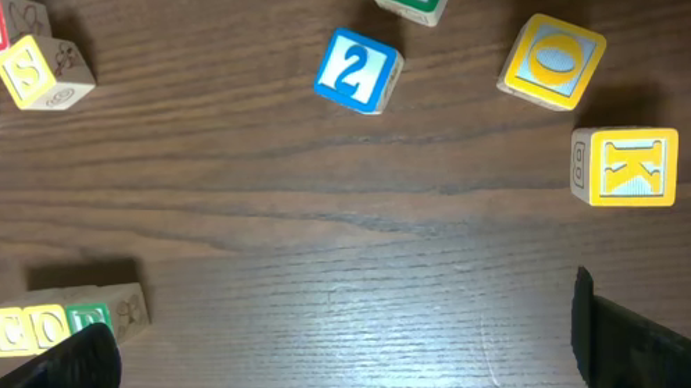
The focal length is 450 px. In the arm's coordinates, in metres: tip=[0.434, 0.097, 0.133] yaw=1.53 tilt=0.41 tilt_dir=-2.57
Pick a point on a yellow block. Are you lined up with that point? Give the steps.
Yellow block: at (22, 67)
Spot straight below the gripper: (400, 227)
Gap right in the image ≈ -0.196 m
Gap up in the image ≈ 0.082 m
Image right, in the arm's axes = (cos(yaw), sin(yaw)) = (cos(1.53), sin(1.53)) = (0.041, 0.999)
Image up, in the arm's axes = (-sin(yaw), cos(yaw)) = (-0.999, 0.041)
Move = gap right × image right + gap up × image up = -0.196 × (0.041, 0.999) + 0.082 × (-0.999, 0.041) = (-0.090, -0.192) m
New position = tip + move = (0.434, 0.097) + (-0.090, -0.192) = (0.344, -0.095) m
Length of the move = √((-0.090)² + (-0.192)²) = 0.212 m
Lined up (within 0.02 m)? 0.212 ≥ 0.02, so no
